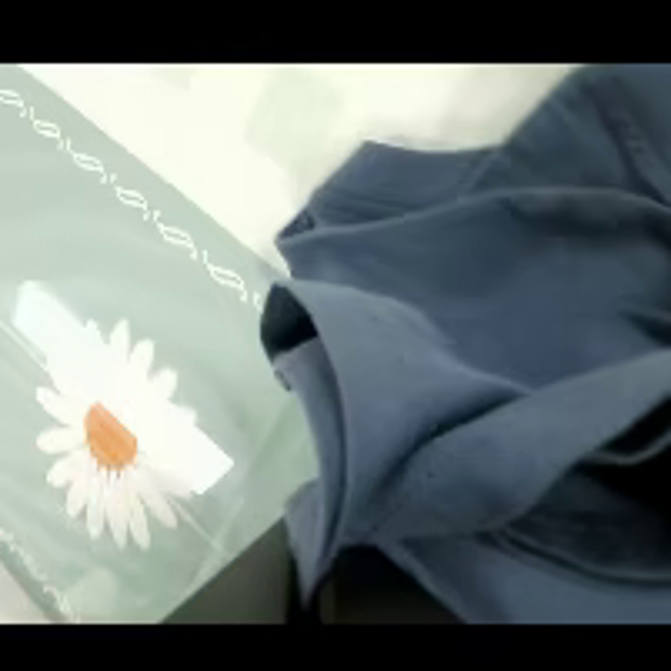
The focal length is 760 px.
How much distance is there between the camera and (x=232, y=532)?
0.387 m

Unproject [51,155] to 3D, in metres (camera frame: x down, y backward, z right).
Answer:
(-0.100, -0.424, -0.157)

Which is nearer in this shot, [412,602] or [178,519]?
[412,602]

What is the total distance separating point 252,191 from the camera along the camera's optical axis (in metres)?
0.359

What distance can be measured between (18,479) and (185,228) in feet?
0.655

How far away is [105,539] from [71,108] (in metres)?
0.240

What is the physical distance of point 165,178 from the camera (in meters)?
0.385

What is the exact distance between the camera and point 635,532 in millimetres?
269

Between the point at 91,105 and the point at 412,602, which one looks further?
the point at 91,105

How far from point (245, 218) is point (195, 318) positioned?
0.190ft

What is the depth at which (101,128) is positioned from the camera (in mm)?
403

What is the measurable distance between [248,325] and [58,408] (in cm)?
14.8

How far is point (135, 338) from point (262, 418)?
88 millimetres

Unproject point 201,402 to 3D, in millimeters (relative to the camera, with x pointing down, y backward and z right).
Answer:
(34, -387, -68)

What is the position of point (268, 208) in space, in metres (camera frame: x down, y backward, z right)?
(-0.058, -0.355, -0.031)

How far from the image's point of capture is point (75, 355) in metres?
0.428

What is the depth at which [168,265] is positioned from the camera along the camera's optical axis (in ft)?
1.271

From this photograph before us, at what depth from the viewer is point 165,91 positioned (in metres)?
0.380

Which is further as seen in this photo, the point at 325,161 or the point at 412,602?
the point at 325,161

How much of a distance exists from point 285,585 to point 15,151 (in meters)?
0.371

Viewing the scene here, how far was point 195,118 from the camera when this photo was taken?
0.372 meters
